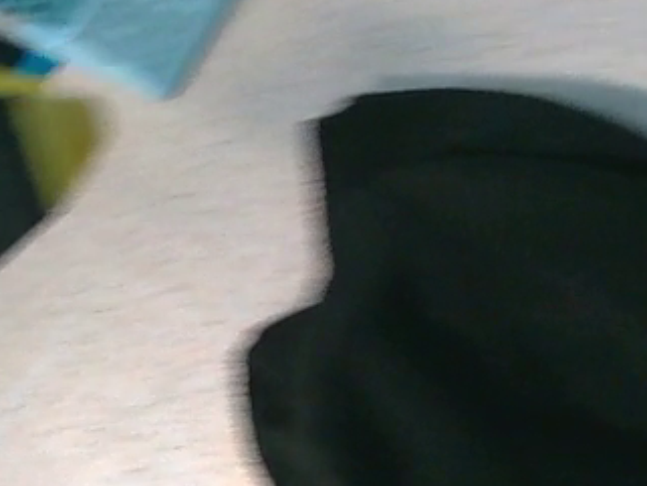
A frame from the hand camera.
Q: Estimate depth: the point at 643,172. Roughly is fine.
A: 28 centimetres.
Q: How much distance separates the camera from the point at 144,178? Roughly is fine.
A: 49 centimetres.
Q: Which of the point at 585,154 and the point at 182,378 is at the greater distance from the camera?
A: The point at 182,378.
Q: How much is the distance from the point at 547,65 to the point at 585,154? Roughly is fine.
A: 9 centimetres.
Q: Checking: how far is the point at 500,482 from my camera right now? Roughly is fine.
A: 24 centimetres.
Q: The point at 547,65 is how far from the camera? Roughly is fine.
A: 36 centimetres.
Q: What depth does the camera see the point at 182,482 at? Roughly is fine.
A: 37 centimetres.
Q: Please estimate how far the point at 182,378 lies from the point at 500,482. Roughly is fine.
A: 20 centimetres.
